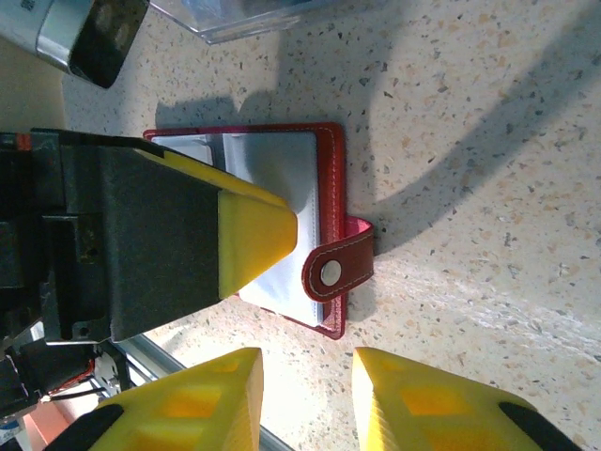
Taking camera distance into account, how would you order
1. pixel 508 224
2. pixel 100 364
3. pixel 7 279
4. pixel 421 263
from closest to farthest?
pixel 7 279
pixel 508 224
pixel 421 263
pixel 100 364

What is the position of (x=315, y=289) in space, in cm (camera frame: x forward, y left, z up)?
(13.0, -0.5, -2.1)

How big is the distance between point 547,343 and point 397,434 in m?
0.103

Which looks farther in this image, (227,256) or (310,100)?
(310,100)

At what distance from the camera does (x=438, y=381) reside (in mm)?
70

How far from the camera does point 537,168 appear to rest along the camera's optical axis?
0.116m

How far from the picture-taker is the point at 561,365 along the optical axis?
127 mm

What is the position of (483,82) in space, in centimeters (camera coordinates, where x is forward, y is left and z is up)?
(12.0, -5.9, 4.8)

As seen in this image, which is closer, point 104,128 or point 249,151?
point 249,151

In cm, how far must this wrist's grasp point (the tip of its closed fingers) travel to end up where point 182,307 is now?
4.5

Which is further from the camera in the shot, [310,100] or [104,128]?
[104,128]

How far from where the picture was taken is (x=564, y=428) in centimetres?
13.2

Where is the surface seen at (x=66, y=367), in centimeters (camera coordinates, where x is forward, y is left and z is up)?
(42.5, 27.5, -16.2)

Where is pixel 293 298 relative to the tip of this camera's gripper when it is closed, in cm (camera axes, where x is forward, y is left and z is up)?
(9.9, 0.6, -0.1)

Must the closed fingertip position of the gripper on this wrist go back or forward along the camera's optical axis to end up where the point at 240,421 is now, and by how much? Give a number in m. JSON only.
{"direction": "back", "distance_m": 0.027}

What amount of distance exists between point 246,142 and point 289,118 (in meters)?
0.026

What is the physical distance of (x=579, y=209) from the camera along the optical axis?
11.2 cm

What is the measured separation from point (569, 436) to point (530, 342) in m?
0.036

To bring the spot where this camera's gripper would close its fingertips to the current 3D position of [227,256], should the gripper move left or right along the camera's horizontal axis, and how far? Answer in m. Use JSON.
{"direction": "left", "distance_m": 0.024}

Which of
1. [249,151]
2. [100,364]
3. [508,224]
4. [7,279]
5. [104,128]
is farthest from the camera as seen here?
[100,364]

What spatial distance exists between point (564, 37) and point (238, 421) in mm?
130

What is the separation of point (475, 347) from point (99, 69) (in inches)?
7.06

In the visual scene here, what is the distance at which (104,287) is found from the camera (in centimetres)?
11.5

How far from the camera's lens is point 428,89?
131 millimetres

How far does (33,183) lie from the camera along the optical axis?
0.111 meters

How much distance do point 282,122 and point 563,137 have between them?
4.50 inches

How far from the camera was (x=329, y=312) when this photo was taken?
18.3cm
